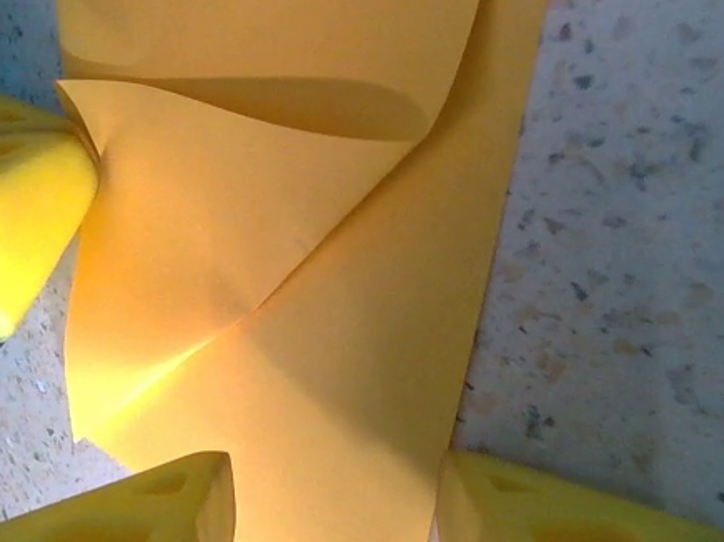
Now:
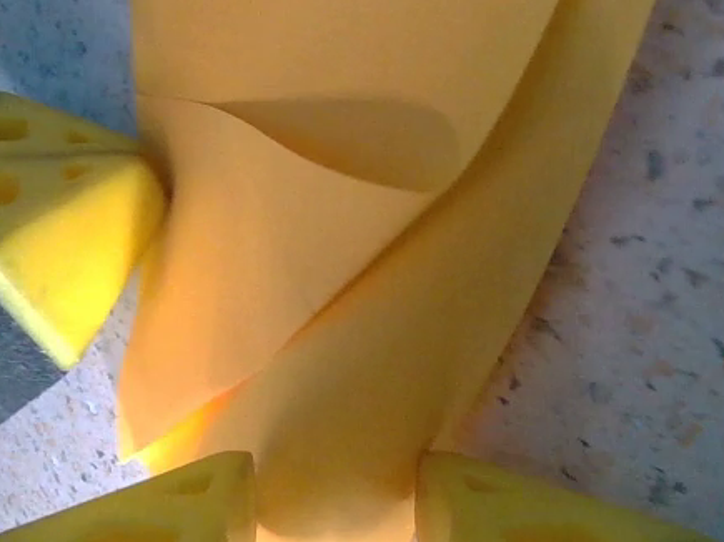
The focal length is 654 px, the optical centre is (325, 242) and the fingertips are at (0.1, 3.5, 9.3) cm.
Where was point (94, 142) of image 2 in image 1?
[25, 120]
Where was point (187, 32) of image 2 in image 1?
[111, 13]
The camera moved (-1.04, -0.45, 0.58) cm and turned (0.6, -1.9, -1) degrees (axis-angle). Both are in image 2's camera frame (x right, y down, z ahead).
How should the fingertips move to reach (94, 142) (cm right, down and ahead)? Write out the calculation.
In image 1: (25, 120)
Lens distortion: small
Without the rotation = (25, 120) rotated by (-0.6, 1.9, 1) degrees = (53, 124)
Shift in x = 53 - 94 = -41 px
Pixels from centre = 53 - 325 = -272 px
Depth = (focal length × move right - pixels from centre × move ahead) / shift = (654 × (-1.04) - (-272) × 0.58) / (-41) = (-680.16 - (-157.76)) / (-41) = -522.4 / (-41) = 12.7 cm
Right of the camera = (x - centre x) × depth / focal length = (94 - 325) × 12.7 / 654 = -4.5 cm
Down from the camera = (y - centre y) × depth / focal length = (142 - 242) × 12.7 / 654 = -1.9 cm
Offset = (right, down, depth) - fingertips = (-4.5, -1.9, 12.7) - (0.1, 3.5, 9.3) = (-4.6, -5.4, 3.4) cm
Between the fingers? no
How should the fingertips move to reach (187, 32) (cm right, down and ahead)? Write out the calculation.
In image 1: (111, 13)
Lens distortion: small
Without the rotation = (111, 13) rotated by (-0.6, 1.9, 1) degrees = (139, 19)
Shift in x = 139 - 187 = -48 px
Pixels from centre = 139 - 325 = -186 px
Depth = (focal length × move right - pixels from centre × move ahead) / shift = (654 × (-1.04) - (-186) × 0.58) / (-48) = (-680.16 - (-107.88)) / (-48) = -572.28 / (-48) = 11.9 cm
Right of the camera = (x - centre x) × depth / focal length = (187 - 325) × 11.9 / 654 = -2.5 cm
Down from the camera = (y - centre y) × depth / focal length = (32 - 242) × 11.9 / 654 = -3.8 cm
Offset = (right, down, depth) - fingertips = (-2.5, -3.8, 11.9) - (0.1, 3.5, 9.3) = (-2.6, -7.3, 2.6) cm
Between the fingers? no
